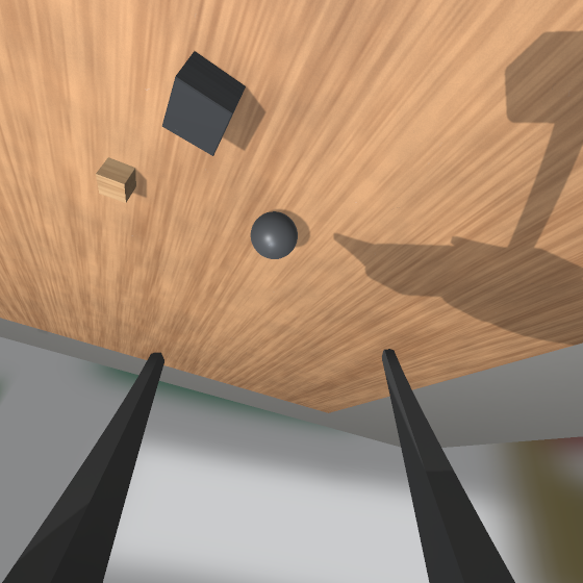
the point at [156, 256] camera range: 0.39 meters
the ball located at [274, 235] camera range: 0.28 meters
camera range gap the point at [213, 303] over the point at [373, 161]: 0.22 meters
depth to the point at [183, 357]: 0.67 meters
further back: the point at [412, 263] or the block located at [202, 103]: the point at [412, 263]
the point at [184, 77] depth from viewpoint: 0.19 meters
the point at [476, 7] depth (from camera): 0.17 meters
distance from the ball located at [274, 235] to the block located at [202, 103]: 0.11 meters
